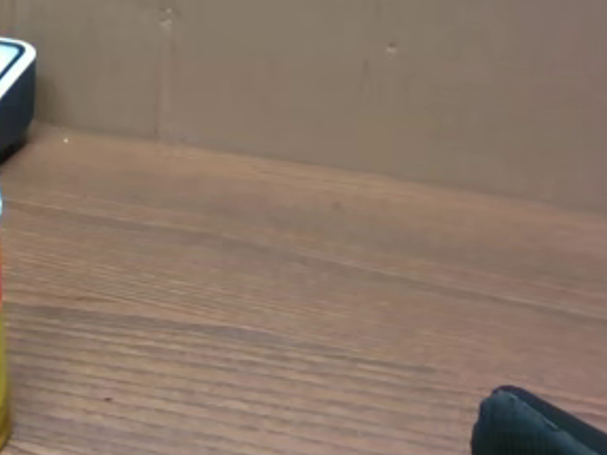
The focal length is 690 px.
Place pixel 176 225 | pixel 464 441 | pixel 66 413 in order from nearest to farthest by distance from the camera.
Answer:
pixel 66 413, pixel 464 441, pixel 176 225

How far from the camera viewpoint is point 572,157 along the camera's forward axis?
62.6cm

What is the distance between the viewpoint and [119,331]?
0.393m

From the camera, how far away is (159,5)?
22.96 inches

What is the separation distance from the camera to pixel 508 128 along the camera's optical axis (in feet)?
2.025

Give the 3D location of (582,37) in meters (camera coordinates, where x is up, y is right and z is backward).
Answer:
(0.149, 0.211, -0.580)

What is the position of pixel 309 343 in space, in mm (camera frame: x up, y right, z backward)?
(-67, 1, -418)

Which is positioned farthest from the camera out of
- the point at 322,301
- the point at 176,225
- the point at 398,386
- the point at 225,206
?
the point at 225,206

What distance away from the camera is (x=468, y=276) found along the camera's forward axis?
51.9 centimetres

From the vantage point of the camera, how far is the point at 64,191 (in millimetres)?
524

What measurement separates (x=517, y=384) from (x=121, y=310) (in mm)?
227

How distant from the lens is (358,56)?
596 millimetres

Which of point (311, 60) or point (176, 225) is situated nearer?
point (176, 225)

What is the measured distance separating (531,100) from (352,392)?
330mm

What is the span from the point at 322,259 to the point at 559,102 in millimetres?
249

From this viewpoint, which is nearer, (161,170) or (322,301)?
(322,301)

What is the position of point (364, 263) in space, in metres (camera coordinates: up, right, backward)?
(-0.024, 0.040, -0.509)

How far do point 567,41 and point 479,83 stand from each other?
0.070m

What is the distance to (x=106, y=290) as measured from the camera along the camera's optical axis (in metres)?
0.424

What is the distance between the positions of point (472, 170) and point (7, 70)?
1.335 feet

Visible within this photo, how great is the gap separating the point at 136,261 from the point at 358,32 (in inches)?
10.84

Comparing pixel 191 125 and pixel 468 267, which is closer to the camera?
pixel 468 267

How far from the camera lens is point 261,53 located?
0.599 metres
